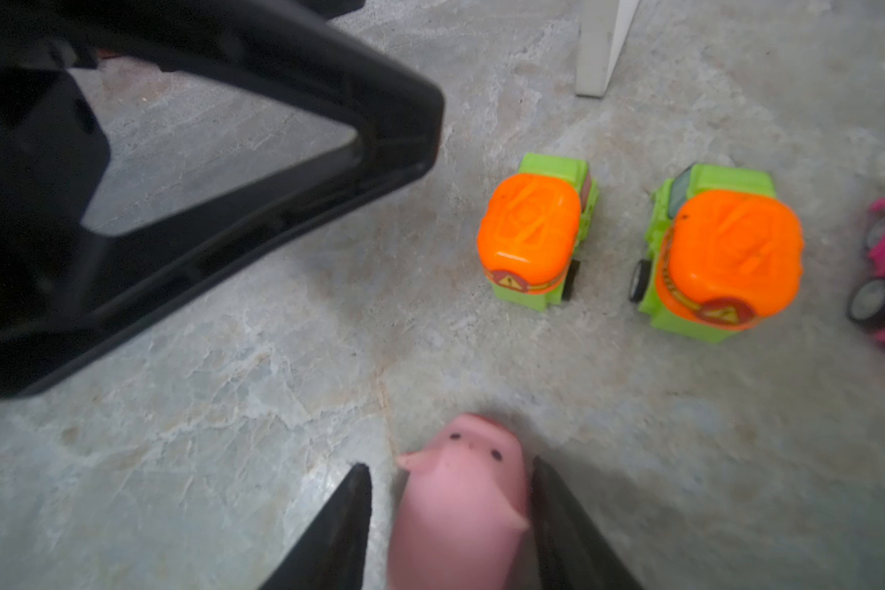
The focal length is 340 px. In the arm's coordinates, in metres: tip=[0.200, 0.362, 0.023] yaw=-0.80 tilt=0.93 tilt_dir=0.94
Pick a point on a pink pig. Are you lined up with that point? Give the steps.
Pink pig: pixel (461, 526)
Spot straight below the gripper: (446, 482)
Offset right in the image ≈ 0.006 m
Offset up in the image ≈ -0.008 m
Image right, in the arm's axes = (cos(yaw), sin(yaw)) = (cos(-0.80), sin(-0.80)) = (0.697, -0.717)
Image up, in the arm's axes = (-sin(yaw), cos(yaw)) = (0.717, 0.697)
Move = offset right × image right + offset up × image up = 0.006 × (0.697, -0.717) + (-0.008) × (0.717, 0.697) = (-0.002, -0.010) m
Target = tip + move = (0.200, 0.362) + (-0.002, -0.010) = (0.198, 0.352) m
Length of the move = √((-0.002)² + (-0.010)²) = 0.010 m
Lined up (within 0.02 m)? 0.010 < 0.02, so yes
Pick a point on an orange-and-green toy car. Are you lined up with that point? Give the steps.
Orange-and-green toy car: pixel (535, 223)
Spot straight below the gripper: (446, 482)
Offset right in the image ≈ 0.030 m
Offset up in the image ≈ 0.057 m
Image right, in the arm's axes = (cos(yaw), sin(yaw)) = (cos(-0.80), sin(-0.80)) = (0.697, -0.717)
Image up, in the arm's axes = (-sin(yaw), cos(yaw)) = (0.717, 0.697)
Move = offset right × image right + offset up × image up = 0.030 × (0.697, -0.717) + 0.057 × (0.717, 0.697) = (0.062, 0.018) m
Target = tip + move = (0.200, 0.362) + (0.062, 0.018) = (0.262, 0.380) m
Length of the move = √(0.062² + 0.018²) = 0.065 m
Lined up (within 0.02 m)? 0.065 ≥ 0.02, so no
